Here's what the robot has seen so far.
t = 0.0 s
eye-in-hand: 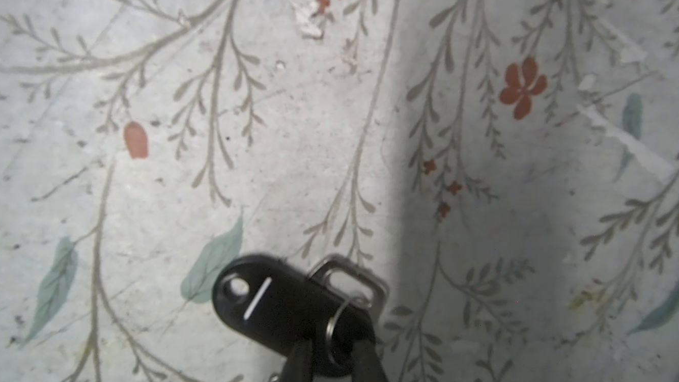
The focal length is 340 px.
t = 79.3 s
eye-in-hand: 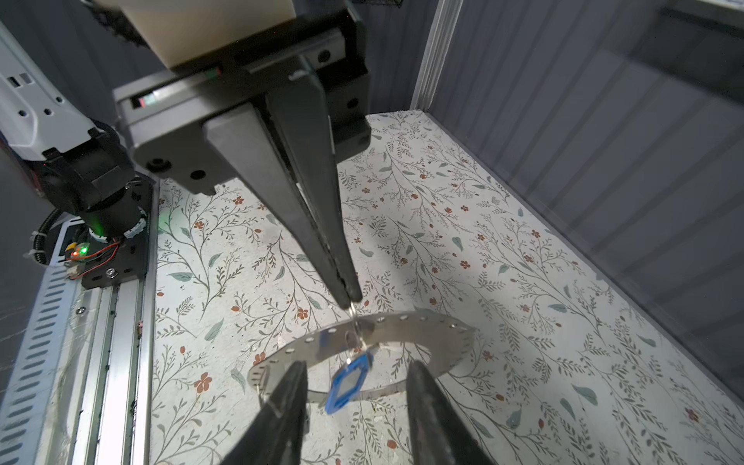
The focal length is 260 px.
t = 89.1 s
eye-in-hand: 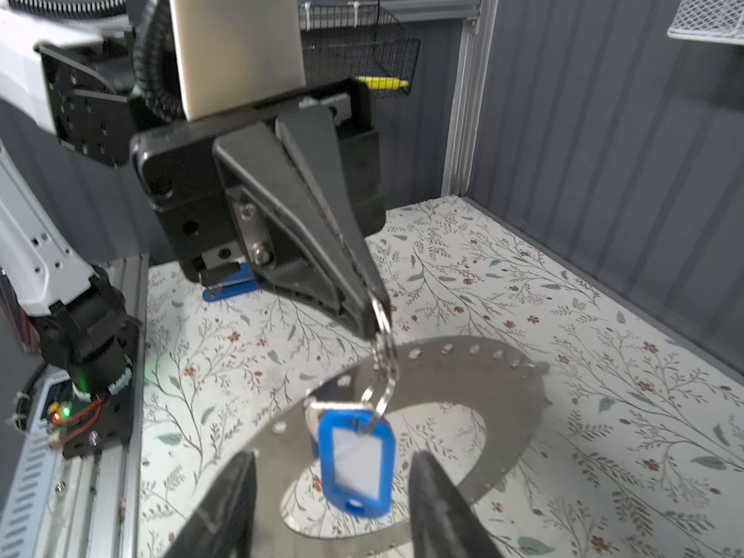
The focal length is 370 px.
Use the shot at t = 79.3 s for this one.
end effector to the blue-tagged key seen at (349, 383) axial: 1.4 cm
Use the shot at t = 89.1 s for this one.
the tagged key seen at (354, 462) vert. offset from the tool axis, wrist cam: up by 0.2 cm
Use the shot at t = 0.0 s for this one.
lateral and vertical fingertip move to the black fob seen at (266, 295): left by 1.7 cm / up by 1.7 cm
